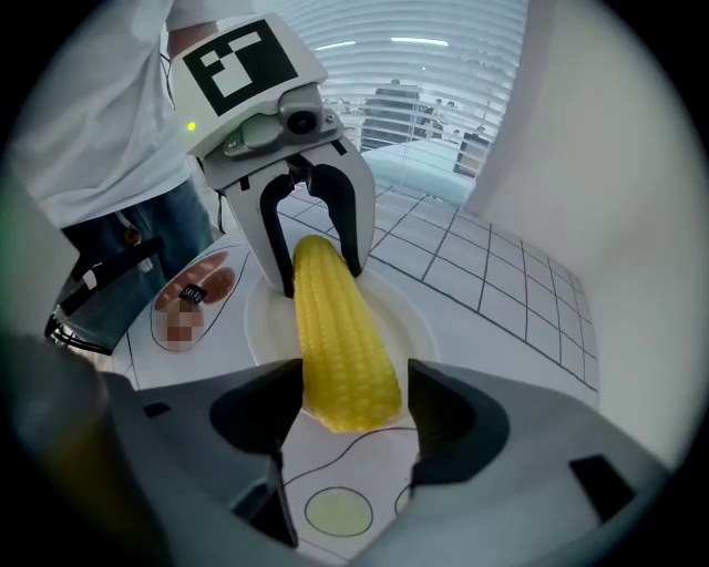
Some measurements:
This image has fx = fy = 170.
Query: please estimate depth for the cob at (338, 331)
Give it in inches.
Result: 3.5
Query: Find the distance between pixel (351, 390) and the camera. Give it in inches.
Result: 2.6
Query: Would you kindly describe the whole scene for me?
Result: A yellow corn cob is held up by a pale gripper with black fingertips, above a white plate on a white surface printed with line drawings and a grid. Another gripper's jaws reach in from the bottom of the view. A person in a white top and jeans stands at the left, and window blinds are in the background.
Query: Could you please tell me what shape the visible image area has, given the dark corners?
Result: Roughly circular, like a fisheye view
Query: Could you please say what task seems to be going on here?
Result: Handling a corn cob with grippers over a plate
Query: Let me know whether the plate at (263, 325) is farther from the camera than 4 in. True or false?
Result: True.
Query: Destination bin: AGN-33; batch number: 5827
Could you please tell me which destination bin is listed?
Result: AGN-33
